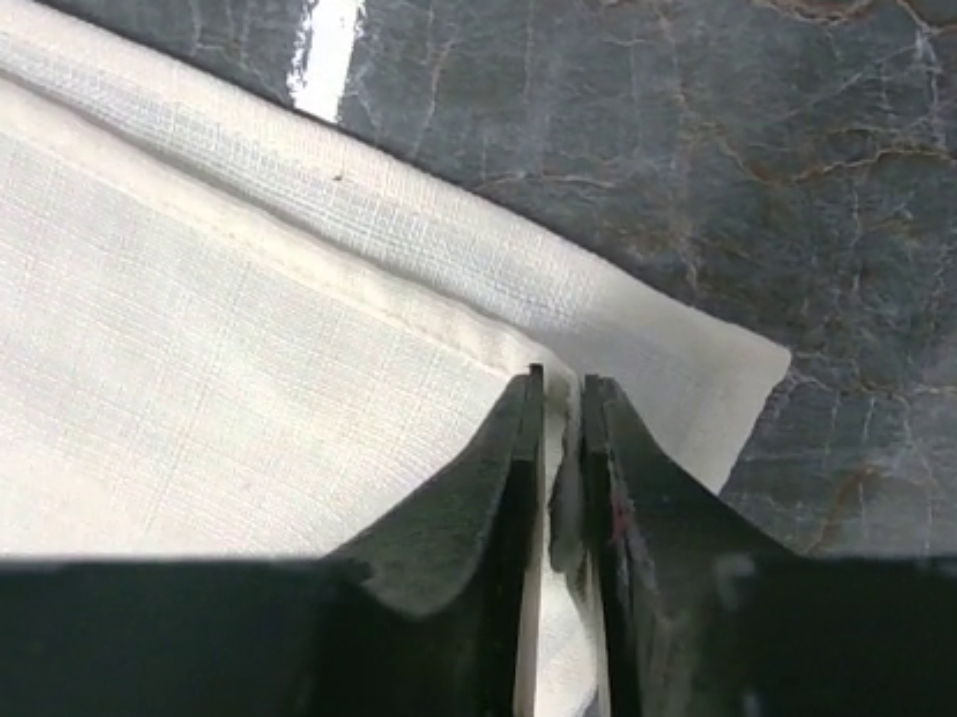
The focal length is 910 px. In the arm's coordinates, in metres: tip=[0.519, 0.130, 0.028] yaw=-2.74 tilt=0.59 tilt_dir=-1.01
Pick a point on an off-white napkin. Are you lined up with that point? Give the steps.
Off-white napkin: at (160, 318)
Going straight down, the gripper lands at: (568, 383)
Error right in the image ≈ -0.076 m
Error up in the image ≈ 0.007 m
Image right, in the arm's axes = (cos(yaw), sin(yaw)) = (cos(-2.74), sin(-2.74)) = (-0.920, -0.391)
Image up, in the arm's axes = (-sin(yaw), cos(yaw)) = (0.391, -0.920)
Move = error right × image right + error up × image up = -0.076 × (-0.920, -0.391) + 0.007 × (0.391, -0.920) = (0.073, 0.023) m
Goal = tip + move = (0.519, 0.130) + (0.073, 0.023) = (0.592, 0.153) m
Length of the move = √(0.073² + 0.023²) = 0.077 m
Lined up (within 0.02 m)? 0.077 ≥ 0.02, so no
